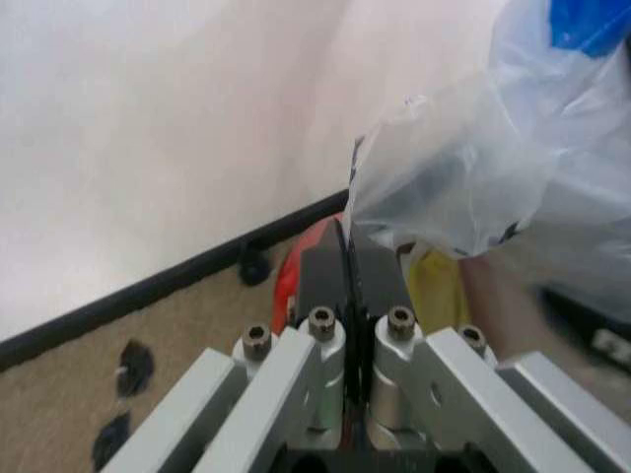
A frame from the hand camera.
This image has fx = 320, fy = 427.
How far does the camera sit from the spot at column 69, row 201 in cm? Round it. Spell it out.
thirty-one centimetres
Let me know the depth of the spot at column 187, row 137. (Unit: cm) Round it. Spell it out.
thirty-three centimetres
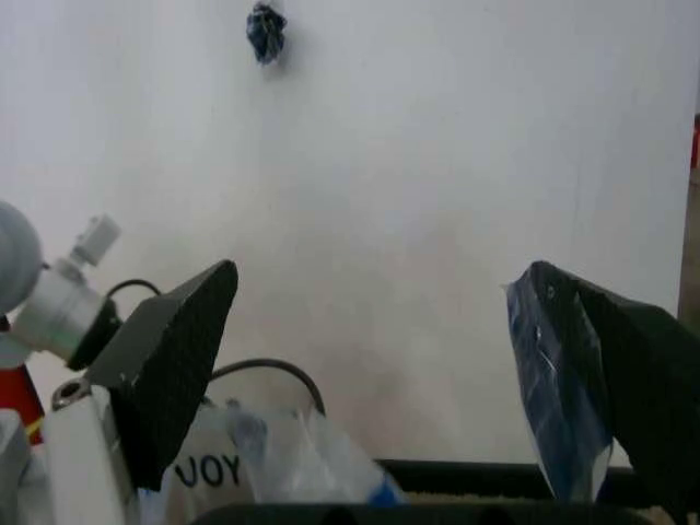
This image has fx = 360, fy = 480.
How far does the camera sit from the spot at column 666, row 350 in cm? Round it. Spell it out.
seven centimetres
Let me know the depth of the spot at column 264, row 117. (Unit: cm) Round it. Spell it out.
fifty-five centimetres
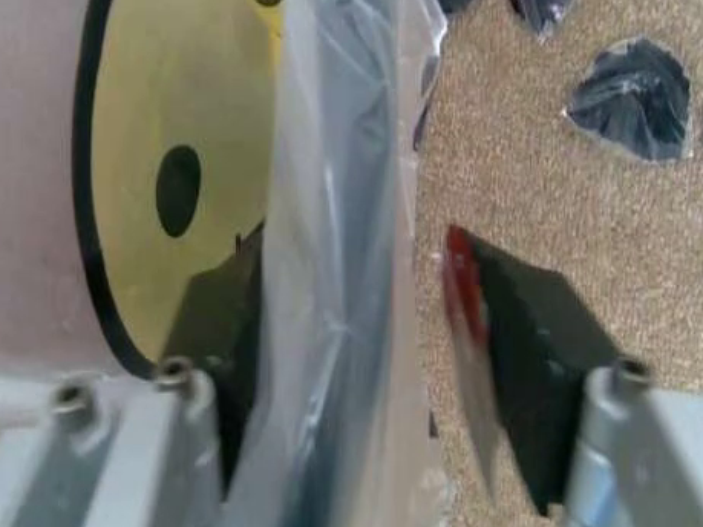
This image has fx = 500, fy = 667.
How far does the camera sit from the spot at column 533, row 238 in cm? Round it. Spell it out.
thirty centimetres
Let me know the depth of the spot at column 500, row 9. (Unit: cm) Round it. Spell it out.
thirty-one centimetres
